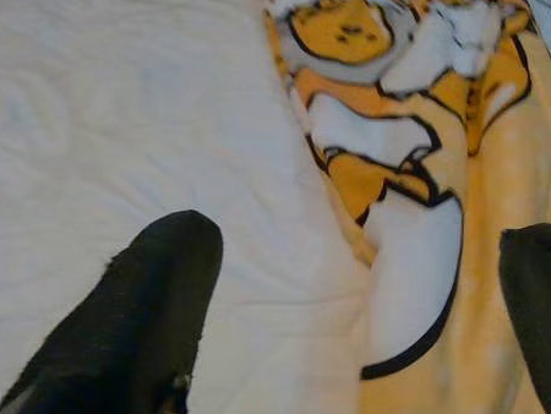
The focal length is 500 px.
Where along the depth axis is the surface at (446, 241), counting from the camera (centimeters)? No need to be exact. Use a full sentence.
The z-distance from the camera to the surface at (446, 241) is 27 centimetres.
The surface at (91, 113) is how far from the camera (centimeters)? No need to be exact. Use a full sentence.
The range from the camera to the surface at (91, 113) is 44 centimetres.
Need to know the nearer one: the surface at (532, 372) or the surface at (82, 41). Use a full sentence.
In this photo, of the surface at (532, 372) and the surface at (82, 41), the one closer to the camera is the surface at (532, 372).
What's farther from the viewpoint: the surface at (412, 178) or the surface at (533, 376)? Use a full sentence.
Comparing the surface at (412, 178) with the surface at (533, 376), the object at greater depth is the surface at (412, 178).
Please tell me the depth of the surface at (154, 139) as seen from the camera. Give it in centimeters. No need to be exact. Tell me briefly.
The surface at (154, 139) sits 41 centimetres from the camera.
